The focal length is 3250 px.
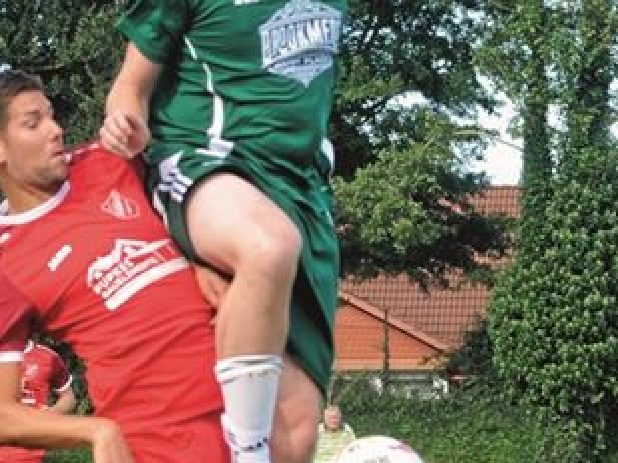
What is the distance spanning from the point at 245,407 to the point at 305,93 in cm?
88

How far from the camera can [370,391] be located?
62532 millimetres

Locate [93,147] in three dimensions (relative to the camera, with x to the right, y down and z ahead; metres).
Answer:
(-0.60, -0.23, 8.98)

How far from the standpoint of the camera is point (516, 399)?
60.7 m

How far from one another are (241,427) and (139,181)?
95 centimetres

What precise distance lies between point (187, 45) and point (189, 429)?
1017mm

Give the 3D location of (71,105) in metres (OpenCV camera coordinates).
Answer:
(-4.79, -2.55, 65.39)

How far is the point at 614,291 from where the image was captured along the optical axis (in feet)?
196

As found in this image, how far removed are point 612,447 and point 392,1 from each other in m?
12.9

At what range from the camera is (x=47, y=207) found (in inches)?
347

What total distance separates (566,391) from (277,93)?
5046cm

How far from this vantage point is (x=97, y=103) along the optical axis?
6212 cm

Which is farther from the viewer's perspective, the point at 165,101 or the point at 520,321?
the point at 520,321

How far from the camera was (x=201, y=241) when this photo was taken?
27.6 feet

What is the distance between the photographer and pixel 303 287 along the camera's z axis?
8631 mm

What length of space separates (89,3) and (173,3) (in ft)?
192

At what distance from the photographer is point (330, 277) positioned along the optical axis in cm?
887

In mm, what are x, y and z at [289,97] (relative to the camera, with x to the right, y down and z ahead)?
(-50, -351, 8482)

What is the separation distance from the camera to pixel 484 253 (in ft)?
228

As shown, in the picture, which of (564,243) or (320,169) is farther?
(564,243)
